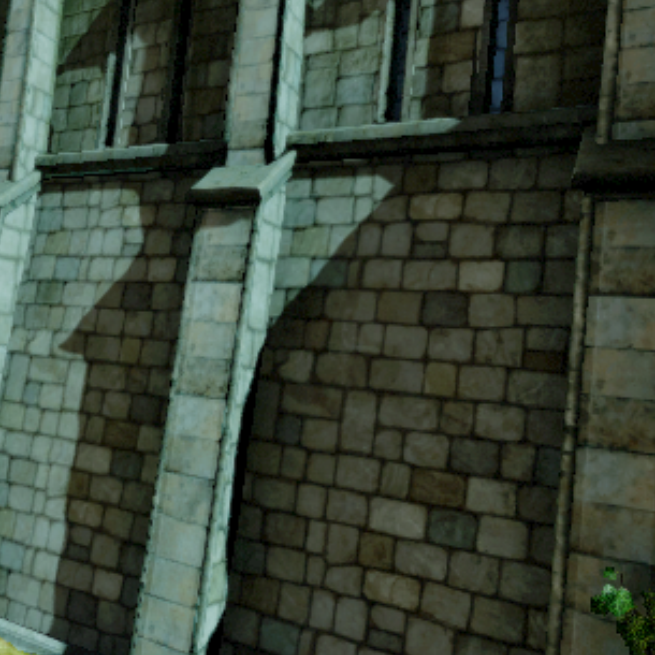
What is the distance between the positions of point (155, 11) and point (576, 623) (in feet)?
25.9

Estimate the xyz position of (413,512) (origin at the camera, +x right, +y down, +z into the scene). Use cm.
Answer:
(71, 162, 611)

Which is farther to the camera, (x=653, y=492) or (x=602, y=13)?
(x=602, y=13)

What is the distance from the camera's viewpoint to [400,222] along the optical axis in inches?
265

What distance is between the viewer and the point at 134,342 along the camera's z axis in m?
7.66

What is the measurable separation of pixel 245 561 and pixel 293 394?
1.68m

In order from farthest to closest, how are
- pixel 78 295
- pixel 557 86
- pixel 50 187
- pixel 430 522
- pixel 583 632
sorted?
pixel 50 187, pixel 78 295, pixel 557 86, pixel 430 522, pixel 583 632

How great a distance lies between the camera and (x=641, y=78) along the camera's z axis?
578cm

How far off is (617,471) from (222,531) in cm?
343

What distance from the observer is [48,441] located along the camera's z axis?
782 centimetres

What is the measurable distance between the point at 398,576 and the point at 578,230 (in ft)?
10.6

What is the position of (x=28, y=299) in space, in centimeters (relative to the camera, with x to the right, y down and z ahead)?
(-384, -35, 841)

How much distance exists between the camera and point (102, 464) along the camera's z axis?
7465mm

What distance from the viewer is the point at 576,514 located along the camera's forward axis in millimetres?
5211

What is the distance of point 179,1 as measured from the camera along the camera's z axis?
8.26 meters

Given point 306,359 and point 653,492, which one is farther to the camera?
point 306,359

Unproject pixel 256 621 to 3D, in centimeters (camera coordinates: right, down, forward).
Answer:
(-70, 278, 643)

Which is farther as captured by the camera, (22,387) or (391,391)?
(22,387)

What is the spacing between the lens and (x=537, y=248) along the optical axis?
6188mm

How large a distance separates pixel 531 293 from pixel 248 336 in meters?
2.61

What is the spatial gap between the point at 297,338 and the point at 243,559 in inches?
87.4

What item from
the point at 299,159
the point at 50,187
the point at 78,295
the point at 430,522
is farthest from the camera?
the point at 50,187

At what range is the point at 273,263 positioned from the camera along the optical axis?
709 centimetres
